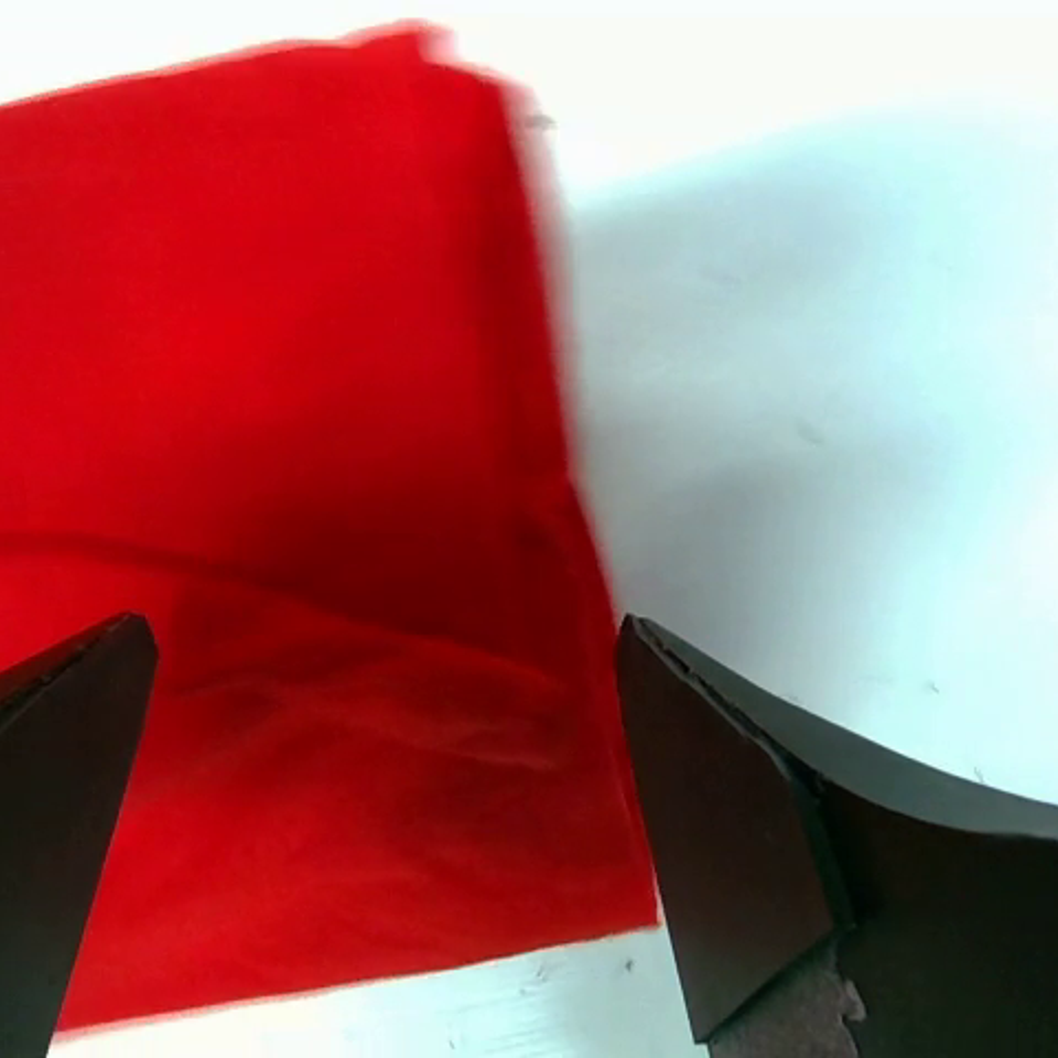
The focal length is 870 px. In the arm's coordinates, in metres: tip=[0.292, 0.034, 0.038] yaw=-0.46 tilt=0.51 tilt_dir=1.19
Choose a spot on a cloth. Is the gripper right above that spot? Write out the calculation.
Cloth: pixel (181, 347)
Going straight down, the gripper lands at: (393, 577)
Error right in the picture ≈ -0.039 m
Error up in the picture ≈ 0.045 m
Picture right, in the arm's axes = (cos(yaw), sin(yaw)) = (cos(-0.46), sin(-0.46)) = (0.896, -0.444)
Picture up, in the arm's axes = (-sin(yaw), cos(yaw)) = (0.444, 0.896)
Move = error right × picture right + error up × picture up = -0.039 × (0.896, -0.444) + 0.045 × (0.444, 0.896) = (-0.015, 0.058) m
Target = tip + move = (0.292, 0.034) + (-0.015, 0.058) = (0.277, 0.092) m
Distance to move = √((-0.015)² + 0.058²) = 0.060 m
Lined up (within 0.02 m)? 0.060 ≥ 0.02, so no
